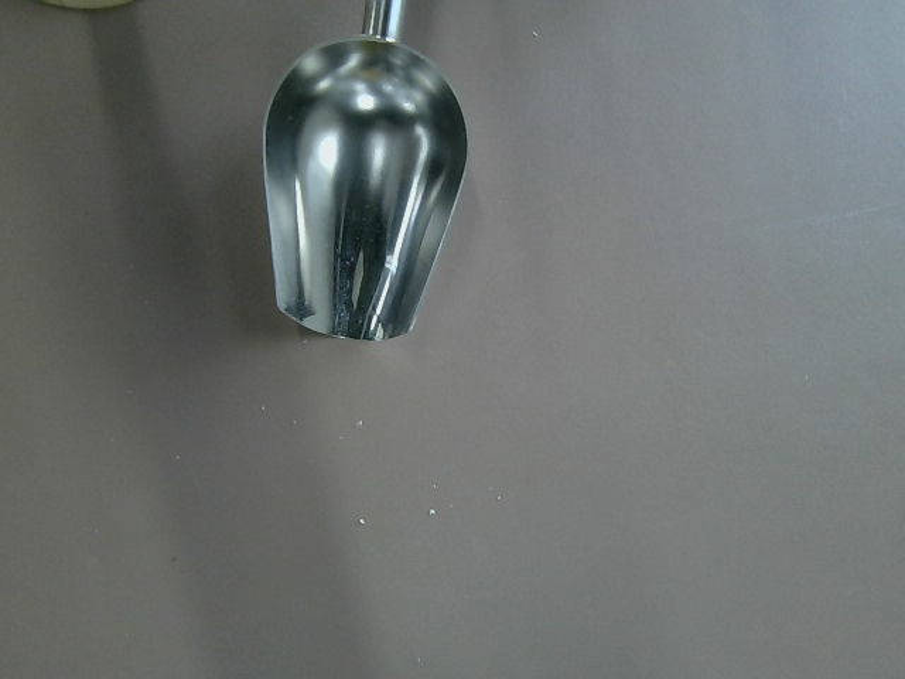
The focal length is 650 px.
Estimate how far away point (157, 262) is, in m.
0.347
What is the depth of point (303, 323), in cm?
33.8
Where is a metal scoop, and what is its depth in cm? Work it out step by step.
Position in the image: (365, 191)
Endpoints: (265, 170), (464, 170)
Size in the image = 464 − 265 = 199 px
Real size ≈ 9.5 cm
Depth = focal length × real size ÷ size in the image = 650 × 9.5 ÷ 199 = 31.0 cm
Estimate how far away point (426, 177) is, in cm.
31.8
